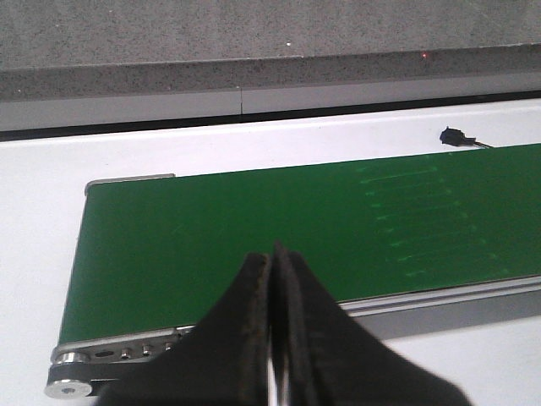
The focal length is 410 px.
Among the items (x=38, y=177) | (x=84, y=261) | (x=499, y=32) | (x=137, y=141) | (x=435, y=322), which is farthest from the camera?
(x=499, y=32)

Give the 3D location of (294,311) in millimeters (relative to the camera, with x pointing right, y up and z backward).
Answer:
(5, -26, -86)

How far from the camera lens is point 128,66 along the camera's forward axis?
1.572 feet

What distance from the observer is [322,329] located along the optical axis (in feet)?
0.252

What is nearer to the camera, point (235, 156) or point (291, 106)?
point (235, 156)

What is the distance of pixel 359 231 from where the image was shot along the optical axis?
0.350 m

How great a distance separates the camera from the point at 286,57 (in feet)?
1.656

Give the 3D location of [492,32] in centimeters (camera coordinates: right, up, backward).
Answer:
(30.1, 20.6, -56.9)

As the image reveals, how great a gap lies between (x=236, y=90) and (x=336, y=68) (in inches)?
5.13

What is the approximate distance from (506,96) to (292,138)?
1.121 feet

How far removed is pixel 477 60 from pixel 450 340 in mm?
379

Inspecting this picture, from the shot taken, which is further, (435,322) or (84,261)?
(435,322)

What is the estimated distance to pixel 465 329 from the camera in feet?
1.182

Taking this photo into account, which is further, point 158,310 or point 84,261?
point 84,261

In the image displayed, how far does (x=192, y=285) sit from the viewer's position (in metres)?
0.309

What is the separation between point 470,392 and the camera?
323 mm

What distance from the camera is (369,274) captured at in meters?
0.320

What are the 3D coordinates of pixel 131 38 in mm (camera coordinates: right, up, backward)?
(-174, 181, -520)

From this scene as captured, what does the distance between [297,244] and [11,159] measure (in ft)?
1.236

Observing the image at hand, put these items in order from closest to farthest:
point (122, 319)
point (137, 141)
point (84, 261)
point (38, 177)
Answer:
point (122, 319), point (84, 261), point (38, 177), point (137, 141)

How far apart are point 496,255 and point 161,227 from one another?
0.895 ft

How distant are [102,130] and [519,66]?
22.48 inches

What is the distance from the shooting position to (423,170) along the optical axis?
404 millimetres
